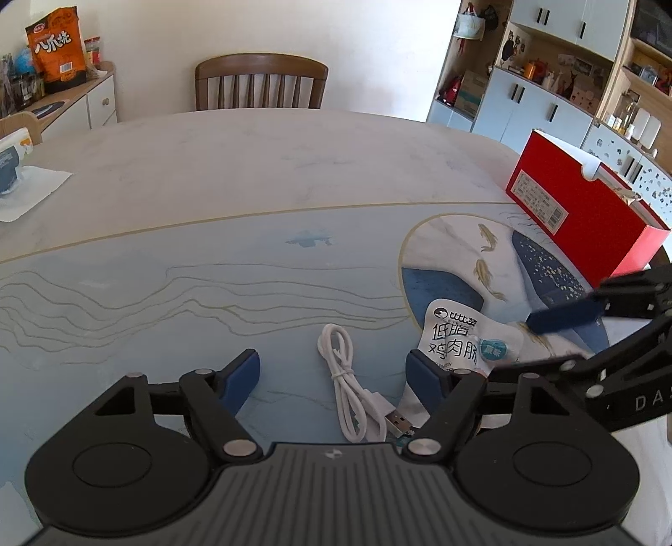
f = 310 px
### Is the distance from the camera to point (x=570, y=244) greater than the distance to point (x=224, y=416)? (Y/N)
Y

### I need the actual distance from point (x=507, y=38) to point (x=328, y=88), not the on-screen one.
2028 mm

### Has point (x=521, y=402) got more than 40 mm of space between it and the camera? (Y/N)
Y

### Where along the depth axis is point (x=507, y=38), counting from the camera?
1703 mm

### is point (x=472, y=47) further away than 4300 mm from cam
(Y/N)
N

